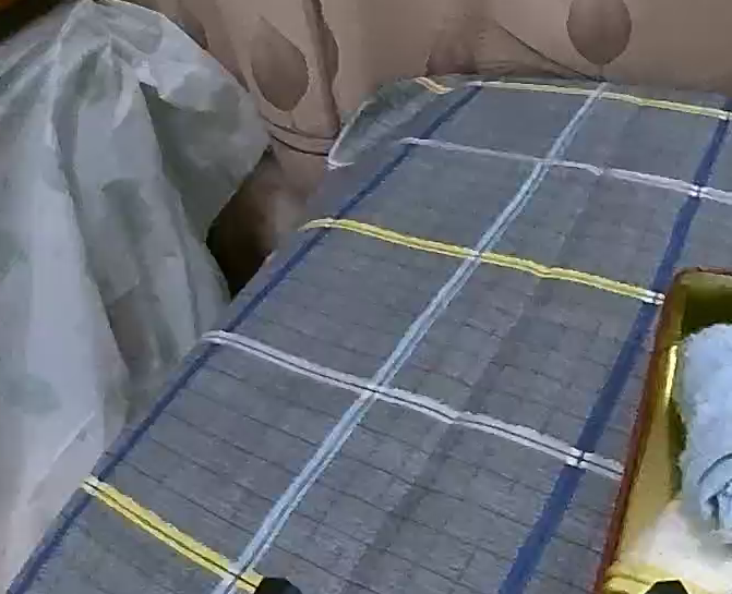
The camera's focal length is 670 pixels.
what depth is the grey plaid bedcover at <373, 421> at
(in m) That's 0.304 m.
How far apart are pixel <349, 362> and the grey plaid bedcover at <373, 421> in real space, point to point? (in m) Roughly 0.043 m in a straight line.
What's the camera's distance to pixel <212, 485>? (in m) 0.297 m.
